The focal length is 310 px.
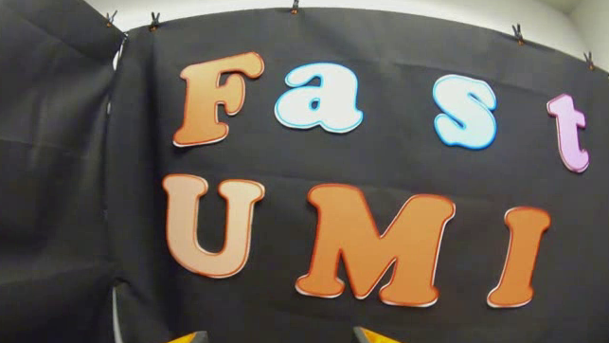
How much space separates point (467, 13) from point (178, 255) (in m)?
1.36

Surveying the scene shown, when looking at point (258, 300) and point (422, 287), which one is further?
point (258, 300)

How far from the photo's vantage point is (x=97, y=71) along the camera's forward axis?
82.9 cm

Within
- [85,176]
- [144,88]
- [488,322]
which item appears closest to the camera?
[488,322]

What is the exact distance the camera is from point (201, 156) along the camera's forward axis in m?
0.83

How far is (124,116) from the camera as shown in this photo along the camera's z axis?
2.962 feet

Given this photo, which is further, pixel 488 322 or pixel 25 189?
pixel 488 322

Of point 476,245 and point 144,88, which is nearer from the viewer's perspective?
point 476,245

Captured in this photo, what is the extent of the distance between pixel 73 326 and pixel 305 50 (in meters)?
1.18

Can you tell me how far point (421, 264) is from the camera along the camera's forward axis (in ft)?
2.21

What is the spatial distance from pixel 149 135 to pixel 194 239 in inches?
16.89

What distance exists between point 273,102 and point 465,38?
26.40 inches

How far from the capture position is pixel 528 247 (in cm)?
63.6

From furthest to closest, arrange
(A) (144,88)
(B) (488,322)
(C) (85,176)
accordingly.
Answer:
(A) (144,88), (C) (85,176), (B) (488,322)

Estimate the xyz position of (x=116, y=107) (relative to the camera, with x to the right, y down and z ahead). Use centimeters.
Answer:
(-64.6, -27.8, 90.1)

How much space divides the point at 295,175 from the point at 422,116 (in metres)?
0.39

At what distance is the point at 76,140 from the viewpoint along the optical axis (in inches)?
29.11

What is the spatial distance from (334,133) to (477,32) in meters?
0.66

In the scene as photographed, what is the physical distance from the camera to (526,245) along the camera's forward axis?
63.9 centimetres

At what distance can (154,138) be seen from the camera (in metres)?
0.90

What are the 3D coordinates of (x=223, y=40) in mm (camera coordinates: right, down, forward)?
(-254, -502, 897)

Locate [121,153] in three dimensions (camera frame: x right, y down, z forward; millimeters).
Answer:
(-602, -83, 879)

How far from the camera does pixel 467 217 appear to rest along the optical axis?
0.68m
